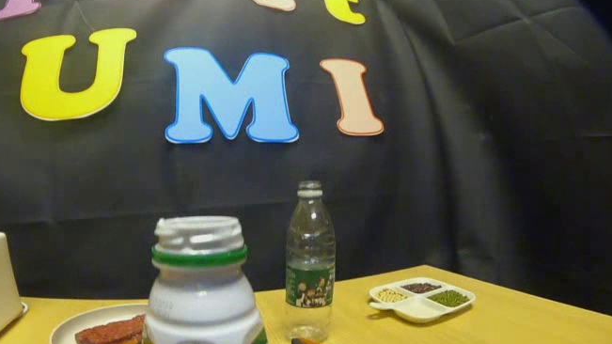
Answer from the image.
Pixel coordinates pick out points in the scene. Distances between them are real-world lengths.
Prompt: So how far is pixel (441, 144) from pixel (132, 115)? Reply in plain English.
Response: Somewhere around 35.7 inches.

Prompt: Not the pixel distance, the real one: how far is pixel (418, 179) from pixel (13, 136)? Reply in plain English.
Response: Best guess: 43.6 inches.

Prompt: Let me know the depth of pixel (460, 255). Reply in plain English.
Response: I'd estimate 35.1 inches.

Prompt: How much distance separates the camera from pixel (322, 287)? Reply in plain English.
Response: Looks like 13.1 inches.

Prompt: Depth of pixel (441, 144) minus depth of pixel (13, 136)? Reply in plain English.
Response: 19.3 inches more distance.

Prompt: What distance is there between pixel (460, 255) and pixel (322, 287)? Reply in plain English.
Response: About 29.9 inches.

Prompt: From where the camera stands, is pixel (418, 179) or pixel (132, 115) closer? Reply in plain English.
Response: Looks like pixel (132, 115).

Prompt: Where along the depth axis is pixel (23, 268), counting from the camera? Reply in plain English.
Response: 17.2 inches.

